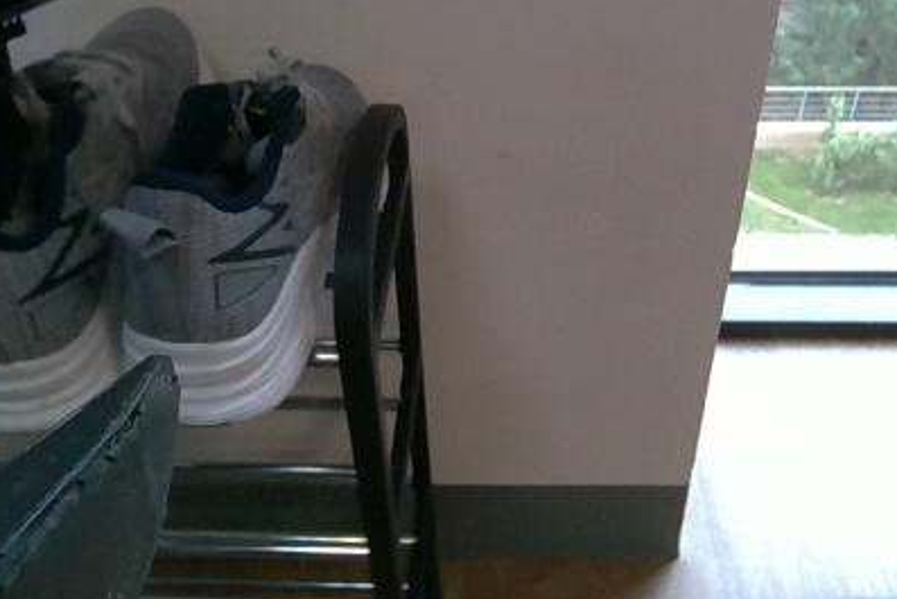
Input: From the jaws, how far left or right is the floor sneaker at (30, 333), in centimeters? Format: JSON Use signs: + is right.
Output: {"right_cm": -20.2}
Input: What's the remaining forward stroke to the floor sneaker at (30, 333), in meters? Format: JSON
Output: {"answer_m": 0.225}
